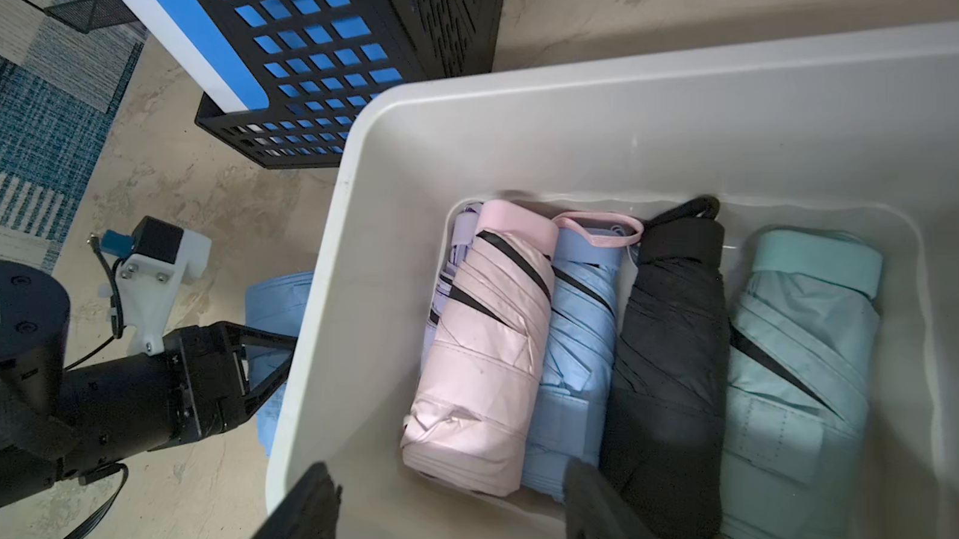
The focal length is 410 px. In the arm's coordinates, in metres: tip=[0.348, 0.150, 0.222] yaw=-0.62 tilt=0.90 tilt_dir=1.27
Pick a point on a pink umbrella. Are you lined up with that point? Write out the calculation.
Pink umbrella: pixel (484, 351)
Going straight down, the gripper lands at: (551, 454)
Gap right in the picture ~ -0.026 m
Gap up in the picture ~ 0.049 m
Picture right, in the arm's axes = (cos(yaw), sin(yaw)) = (cos(-0.62), sin(-0.62)) = (0.814, -0.581)
Picture up, in the arm's axes = (-sin(yaw), cos(yaw)) = (0.581, 0.814)
Move = gap right * picture right + gap up * picture up = -0.026 * (0.814, -0.581) + 0.049 * (0.581, 0.814) = (0.007, 0.055) m
New position = tip + move = (0.348, 0.150) + (0.007, 0.055) = (0.355, 0.205) m
Length of the move = sqrt(0.007**2 + 0.055**2) = 0.055 m
Lined up (within 0.02 m)? 0.055 >= 0.02, so no
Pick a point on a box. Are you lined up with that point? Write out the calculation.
Box: pixel (629, 76)
Going straight down, the gripper lands at: (551, 454)
Gap right in the picture ~ 0.059 m
Gap up in the picture ~ 0.146 m
Picture right, in the arm's axes = (cos(yaw), sin(yaw)) = (cos(-0.62), sin(-0.62)) = (0.814, -0.581)
Picture up, in the arm's axes = (-sin(yaw), cos(yaw)) = (0.581, 0.814)
Move = gap right * picture right + gap up * picture up = 0.059 * (0.814, -0.581) + 0.146 * (0.581, 0.814) = (0.133, 0.085) m
New position = tip + move = (0.348, 0.150) + (0.133, 0.085) = (0.481, 0.235) m
Length of the move = sqrt(0.133**2 + 0.085**2) = 0.158 m
Lined up (within 0.02 m)? 0.158 >= 0.02, so no
